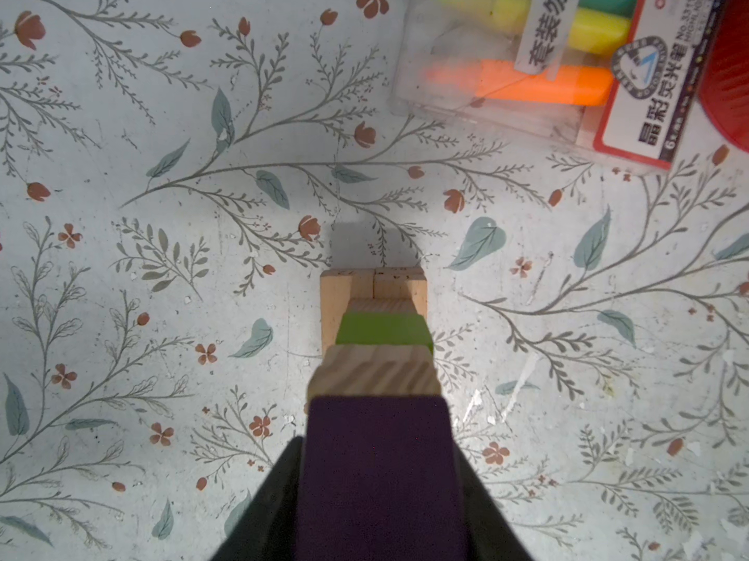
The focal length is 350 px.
Does the tan block near (376, 376) lie closer than 12mm to the tips of the claw? Return a boolean.
False
Please estimate the fingertips' distance from the dark purple block near (378, 493).
32mm
